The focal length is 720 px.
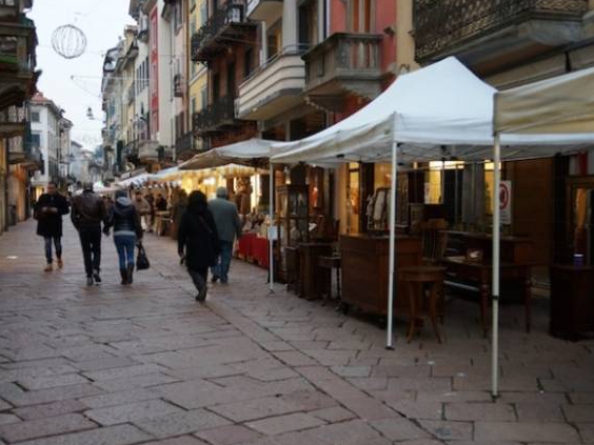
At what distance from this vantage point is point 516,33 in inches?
368

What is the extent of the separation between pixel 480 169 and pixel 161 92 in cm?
3274

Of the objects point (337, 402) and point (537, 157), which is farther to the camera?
point (537, 157)

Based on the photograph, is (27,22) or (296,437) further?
(27,22)

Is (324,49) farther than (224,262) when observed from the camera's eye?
Yes

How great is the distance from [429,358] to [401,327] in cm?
142

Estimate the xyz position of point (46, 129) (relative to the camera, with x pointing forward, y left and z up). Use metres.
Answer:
(74.15, 25.85, 9.58)

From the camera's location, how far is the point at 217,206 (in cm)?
1187

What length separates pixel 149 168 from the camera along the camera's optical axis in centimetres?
4959

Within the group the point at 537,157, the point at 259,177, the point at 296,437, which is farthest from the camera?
the point at 259,177

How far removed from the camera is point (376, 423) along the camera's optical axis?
4731 millimetres

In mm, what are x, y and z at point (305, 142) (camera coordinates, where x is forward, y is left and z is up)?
(9140, -114, 1022)

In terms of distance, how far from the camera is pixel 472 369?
6.05 meters

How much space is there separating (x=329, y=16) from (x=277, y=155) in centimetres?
797

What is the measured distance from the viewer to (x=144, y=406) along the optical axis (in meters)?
5.10

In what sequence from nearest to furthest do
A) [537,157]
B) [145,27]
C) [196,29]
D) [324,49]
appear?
[537,157] → [324,49] → [196,29] → [145,27]

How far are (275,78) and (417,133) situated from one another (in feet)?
38.2

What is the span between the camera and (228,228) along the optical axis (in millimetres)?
11819

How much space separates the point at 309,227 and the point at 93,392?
644cm

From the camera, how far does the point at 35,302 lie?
32.3 ft

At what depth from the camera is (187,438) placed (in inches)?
175

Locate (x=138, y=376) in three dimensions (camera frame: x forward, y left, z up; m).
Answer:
(5.94, 1.31, -1.27)

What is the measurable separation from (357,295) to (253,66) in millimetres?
17166
